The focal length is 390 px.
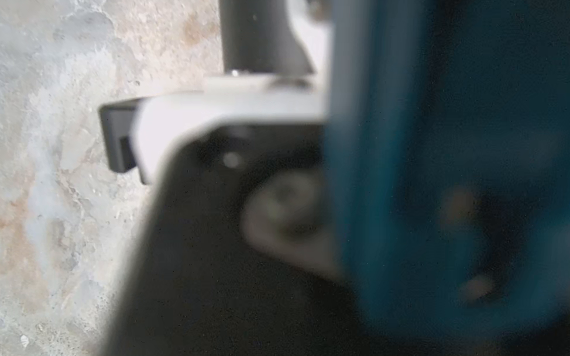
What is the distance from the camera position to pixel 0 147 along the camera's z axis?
189 millimetres

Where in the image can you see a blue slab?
(477, 92)

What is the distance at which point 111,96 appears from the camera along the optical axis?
0.18m

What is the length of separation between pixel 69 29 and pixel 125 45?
0.95 inches

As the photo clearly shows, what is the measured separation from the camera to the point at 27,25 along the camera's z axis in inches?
7.28

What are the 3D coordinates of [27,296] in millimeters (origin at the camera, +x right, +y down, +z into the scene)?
(-115, 51, 190)

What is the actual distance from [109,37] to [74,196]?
6.4cm

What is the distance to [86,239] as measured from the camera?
184mm

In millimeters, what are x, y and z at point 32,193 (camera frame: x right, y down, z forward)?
(-108, 8, 188)

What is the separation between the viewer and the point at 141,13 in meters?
0.18

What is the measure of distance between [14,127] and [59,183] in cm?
2.9

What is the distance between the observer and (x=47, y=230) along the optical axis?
187 mm

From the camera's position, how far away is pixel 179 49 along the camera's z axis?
173 mm

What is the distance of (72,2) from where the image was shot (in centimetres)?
18.1
